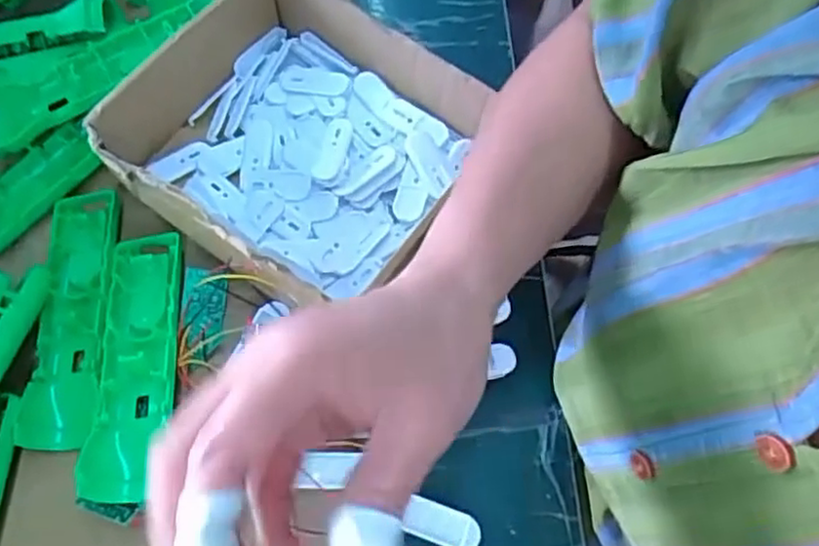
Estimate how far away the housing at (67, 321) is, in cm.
42.4
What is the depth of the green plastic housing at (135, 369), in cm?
40.4
